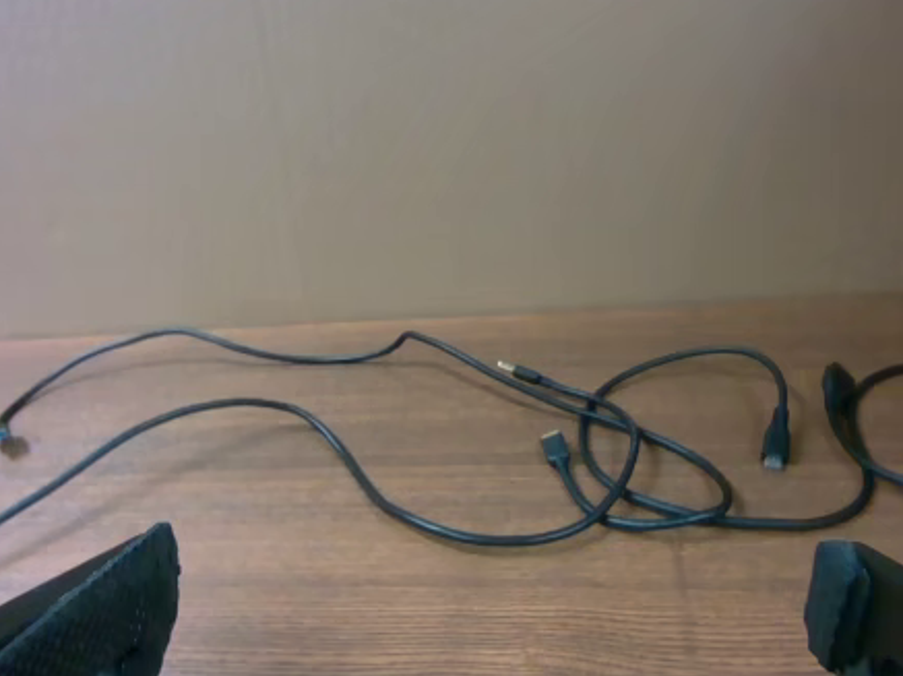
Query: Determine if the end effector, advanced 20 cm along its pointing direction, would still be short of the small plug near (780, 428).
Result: Yes.
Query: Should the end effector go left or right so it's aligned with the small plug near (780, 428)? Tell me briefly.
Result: Looks like right.
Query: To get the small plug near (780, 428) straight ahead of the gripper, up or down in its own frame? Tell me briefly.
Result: It's down.
